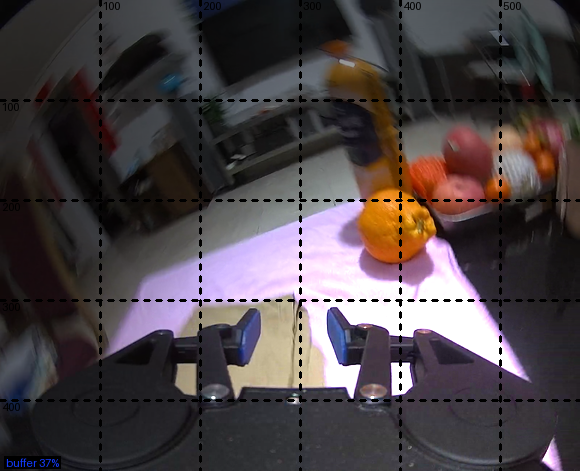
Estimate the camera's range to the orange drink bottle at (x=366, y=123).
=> approx. 0.32 m
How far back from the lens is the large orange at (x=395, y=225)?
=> approx. 0.30 m
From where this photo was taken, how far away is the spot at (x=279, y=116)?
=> approx. 2.06 m
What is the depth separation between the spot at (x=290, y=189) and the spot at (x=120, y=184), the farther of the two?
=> approx. 0.31 m
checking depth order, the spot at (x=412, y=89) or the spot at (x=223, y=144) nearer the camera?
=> the spot at (x=412, y=89)
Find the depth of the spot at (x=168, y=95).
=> approx. 1.91 m
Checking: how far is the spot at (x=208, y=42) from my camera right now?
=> approx. 1.67 m
